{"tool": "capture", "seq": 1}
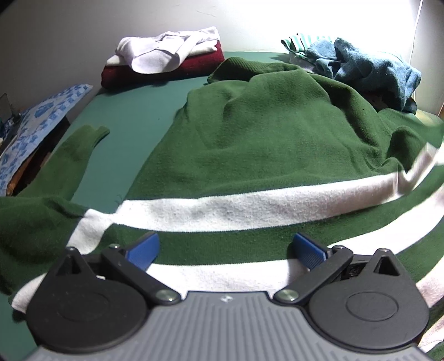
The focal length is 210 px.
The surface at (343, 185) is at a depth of 6.5 inches.
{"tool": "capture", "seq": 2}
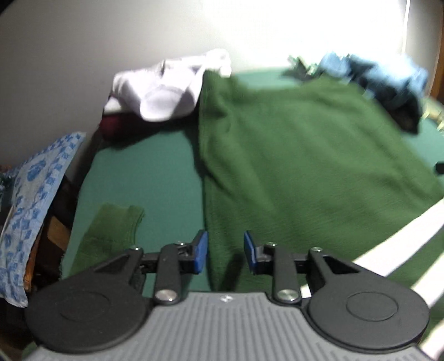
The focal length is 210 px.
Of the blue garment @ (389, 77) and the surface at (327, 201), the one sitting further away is the blue garment @ (389, 77).
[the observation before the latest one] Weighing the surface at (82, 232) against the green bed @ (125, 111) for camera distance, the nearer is the surface at (82, 232).
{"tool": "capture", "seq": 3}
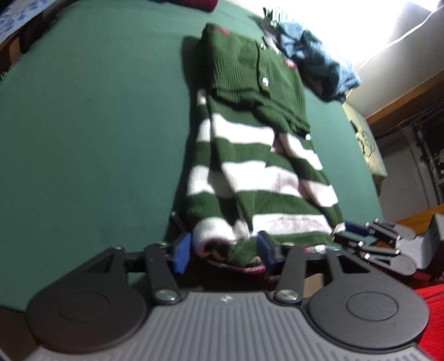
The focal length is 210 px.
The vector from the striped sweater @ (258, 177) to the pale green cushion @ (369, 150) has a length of 44.3 inches.
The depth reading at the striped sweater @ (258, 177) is 8.5 inches.
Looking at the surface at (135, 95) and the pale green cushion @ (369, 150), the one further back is the pale green cushion @ (369, 150).
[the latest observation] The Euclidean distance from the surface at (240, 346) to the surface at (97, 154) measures 7.3 inches.
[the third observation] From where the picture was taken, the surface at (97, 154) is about 6.3 inches away.
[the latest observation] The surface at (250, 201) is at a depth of 7.2 inches.
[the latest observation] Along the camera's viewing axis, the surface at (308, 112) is 16.0 inches out.
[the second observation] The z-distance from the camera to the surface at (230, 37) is 18.2 inches.
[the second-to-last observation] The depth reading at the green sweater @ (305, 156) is 9.7 inches.
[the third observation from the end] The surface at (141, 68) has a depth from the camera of 13.2 inches.
